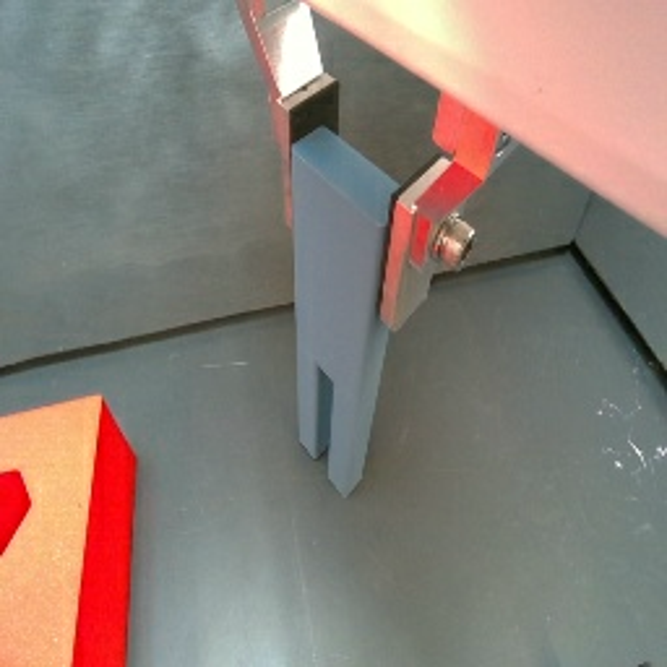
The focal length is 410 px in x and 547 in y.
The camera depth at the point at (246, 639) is 197 mm.
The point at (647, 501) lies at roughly 228 mm from the camera.
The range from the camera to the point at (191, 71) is 271 mm.
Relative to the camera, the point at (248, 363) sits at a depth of 280 mm.
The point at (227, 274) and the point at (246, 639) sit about 172 mm from each other.
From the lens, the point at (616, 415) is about 256 mm away.
